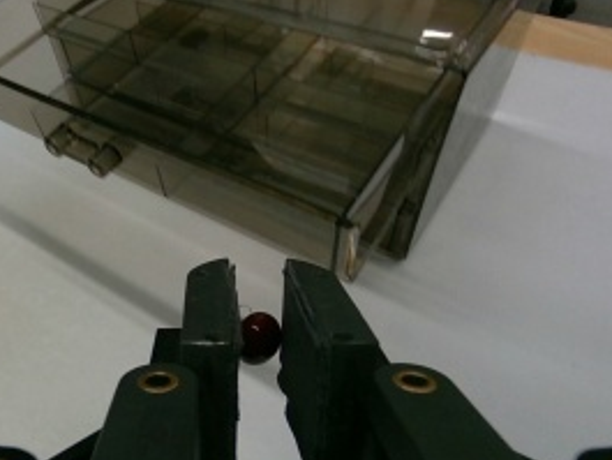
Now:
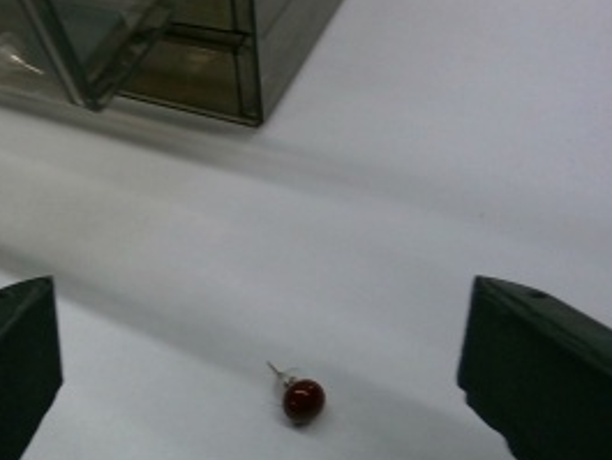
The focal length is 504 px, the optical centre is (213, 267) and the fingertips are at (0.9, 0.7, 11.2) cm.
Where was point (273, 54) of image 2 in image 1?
[425, 214]
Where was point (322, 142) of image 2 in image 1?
[450, 280]
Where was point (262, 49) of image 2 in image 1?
[422, 213]
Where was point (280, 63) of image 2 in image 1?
[426, 218]
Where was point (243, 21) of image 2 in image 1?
[414, 197]
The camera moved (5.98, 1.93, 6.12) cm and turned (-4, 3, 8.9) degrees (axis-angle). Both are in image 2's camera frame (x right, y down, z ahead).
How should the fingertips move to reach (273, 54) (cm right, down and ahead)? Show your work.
In image 1: (425, 214)
Lens distortion: small
Without the rotation = (425, 214) rotated by (4, -3, -8.9) degrees = (384, 150)
Disparity in x = 384 - 273 = 111 px
Pixels from centre = 384 - 213 = 171 px
Depth = (focal length * move right - pixels from centre * move ahead) / disparity = (504 * 5.98 - 171 * 6.12) / 111 = (3013.92 - 1046.52) / 111 = 1967.4 / 111 = 17.7 cm
Right of the camera = (x - centre x) * depth / focal length = (273 - 213) * 17.7 / 504 = 2.1 cm
Down from the camera = (y - centre y) * depth / focal length = (54 - 267) * 17.7 / 504 = -7.5 cm
Offset = (right, down, depth) - fingertips = (2.1, -7.5, 17.7) - (0.9, 0.7, 11.2) = (1.2, -8.2, 6.5) cm
Would the fingertips close on that exact spot? no
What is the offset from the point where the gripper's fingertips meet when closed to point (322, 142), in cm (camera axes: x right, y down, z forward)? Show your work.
In image 1: (450, 280)
Lens distortion: small
Without the rotation = (450, 280) rotated by (4, -3, -8.9) degrees = (416, 211)
Disparity in x = 416 - 322 = 94 px
Pixels from centre = 416 - 213 = 203 px
Depth = (focal length * move right - pixels from centre * move ahead) / disparity = (504 * 5.98 - 203 * 6.12) / 94 = (3013.92 - 1242.36) / 94 = 1771.56 / 94 = 18.8 cm
Right of the camera = (x - centre x) * depth / focal length = (322 - 213) * 18.8 / 504 = 4.1 cm
Down from the camera = (y - centre y) * depth / focal length = (142 - 267) * 18.8 / 504 = -4.7 cm
Offset = (right, down, depth) - fingertips = (4.1, -4.7, 18.8) - (0.9, 0.7, 11.2) = (3.2, -5.4, 7.6) cm
Would the fingertips close on that exact spot? no
